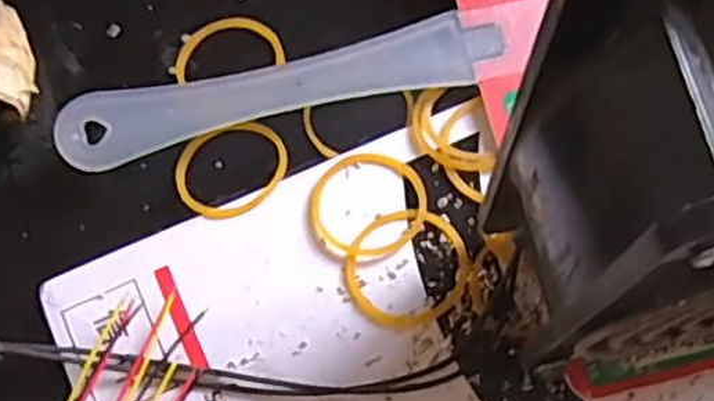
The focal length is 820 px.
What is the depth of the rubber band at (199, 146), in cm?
21.9
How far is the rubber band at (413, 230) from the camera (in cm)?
20.9
